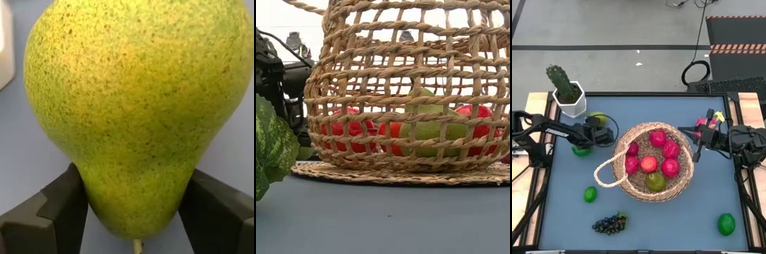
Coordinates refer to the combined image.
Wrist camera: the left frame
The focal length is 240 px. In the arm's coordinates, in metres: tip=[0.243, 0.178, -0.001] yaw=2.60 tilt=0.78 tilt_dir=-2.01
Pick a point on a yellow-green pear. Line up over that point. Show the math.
Yellow-green pear: at (142, 109)
Going straight down, the gripper lands at: (129, 174)
Offset right in the image ≈ 0.005 m
Offset up in the image ≈ 0.003 m
Image right, in the arm's axes = (cos(yaw), sin(yaw)) = (cos(2.60), sin(2.60)) = (-0.857, 0.516)
Image up, in the arm's axes = (-sin(yaw), cos(yaw)) = (-0.516, -0.857)
Move = offset right × image right + offset up × image up = 0.005 × (-0.857, 0.516) + 0.003 × (-0.516, -0.857) = (-0.006, 0.000) m
Target = tip + move = (0.243, 0.178) + (-0.006, 0.000) = (0.237, 0.178) m
Distance to move = √((-0.006)² + 0.000²) = 0.006 m
Already lined up (within 0.02 m)? 0.006 < 0.02, so yes
